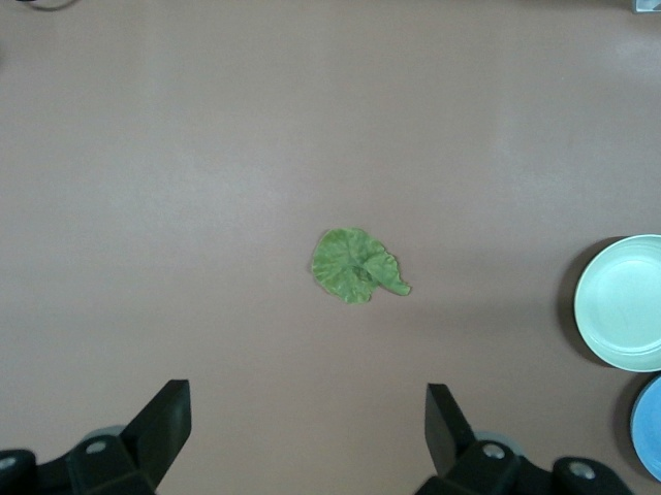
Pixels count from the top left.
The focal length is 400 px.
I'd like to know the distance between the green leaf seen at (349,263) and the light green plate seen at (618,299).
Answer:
39.6 cm
